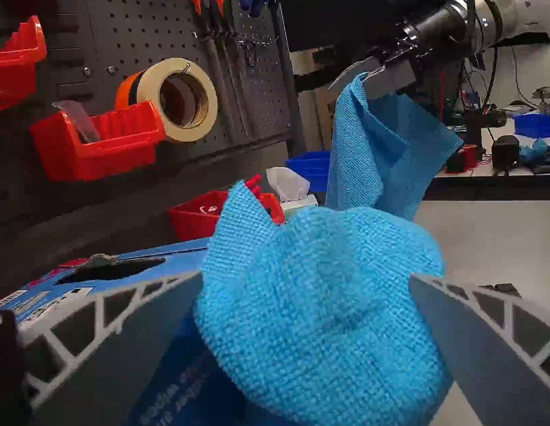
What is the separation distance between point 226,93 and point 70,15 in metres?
0.293

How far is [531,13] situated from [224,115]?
1.729 feet

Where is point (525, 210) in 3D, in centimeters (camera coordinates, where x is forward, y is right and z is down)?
(58.9, 50.5, 0.0)

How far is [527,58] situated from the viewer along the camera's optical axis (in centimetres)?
167.5

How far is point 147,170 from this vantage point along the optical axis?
536 mm

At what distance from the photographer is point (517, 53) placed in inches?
66.73

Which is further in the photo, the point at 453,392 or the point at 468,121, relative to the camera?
the point at 468,121

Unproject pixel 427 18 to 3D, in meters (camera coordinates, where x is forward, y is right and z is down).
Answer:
(0.322, 0.168, -0.216)

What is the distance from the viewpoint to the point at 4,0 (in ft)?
1.125

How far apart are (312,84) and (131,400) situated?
0.820m

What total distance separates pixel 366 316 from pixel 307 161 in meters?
0.642

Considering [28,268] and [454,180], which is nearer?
[28,268]

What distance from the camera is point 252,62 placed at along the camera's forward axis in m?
0.698

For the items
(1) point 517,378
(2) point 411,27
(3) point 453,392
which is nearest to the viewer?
(1) point 517,378

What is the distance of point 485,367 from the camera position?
7.2 cm

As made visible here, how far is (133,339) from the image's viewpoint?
8.0 centimetres

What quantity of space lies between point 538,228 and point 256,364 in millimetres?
631

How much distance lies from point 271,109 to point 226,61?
169 mm

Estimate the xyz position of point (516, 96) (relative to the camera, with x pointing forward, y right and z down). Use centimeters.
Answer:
(178.4, 152.3, -72.8)

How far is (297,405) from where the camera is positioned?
0.302 ft

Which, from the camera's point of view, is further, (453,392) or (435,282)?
(453,392)

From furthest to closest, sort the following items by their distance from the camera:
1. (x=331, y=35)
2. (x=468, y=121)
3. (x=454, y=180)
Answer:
(x=468, y=121), (x=454, y=180), (x=331, y=35)

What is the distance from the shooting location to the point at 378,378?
3.77 inches
